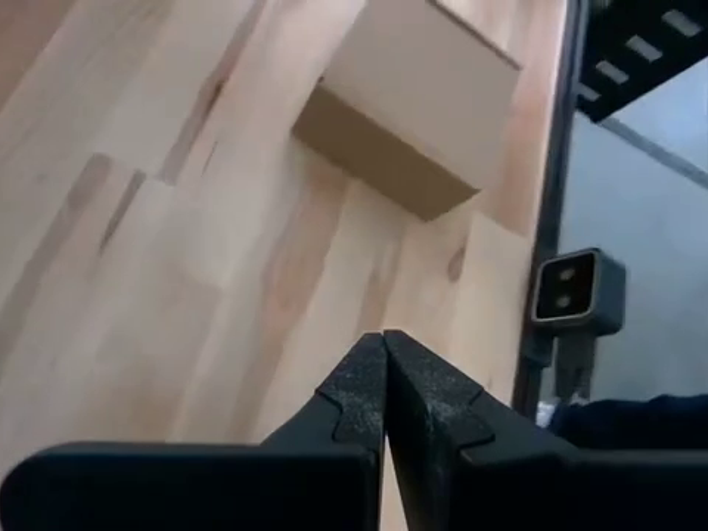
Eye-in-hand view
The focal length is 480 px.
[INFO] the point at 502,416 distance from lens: 66 mm.
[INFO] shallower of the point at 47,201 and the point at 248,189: The point at 47,201.
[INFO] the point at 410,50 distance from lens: 271 mm.
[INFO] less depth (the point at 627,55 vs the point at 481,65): The point at 481,65.
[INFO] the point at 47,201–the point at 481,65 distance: 250 mm.
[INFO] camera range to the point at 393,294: 284 mm.
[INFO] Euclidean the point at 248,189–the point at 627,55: 564 mm.
